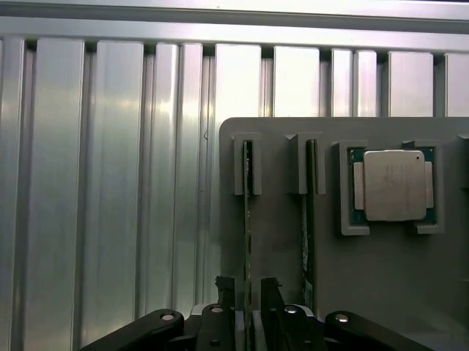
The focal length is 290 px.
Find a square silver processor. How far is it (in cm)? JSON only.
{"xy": [393, 172], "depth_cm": 17.3}
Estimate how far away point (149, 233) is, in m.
0.19
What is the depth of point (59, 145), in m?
0.19
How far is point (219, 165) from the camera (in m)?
0.19
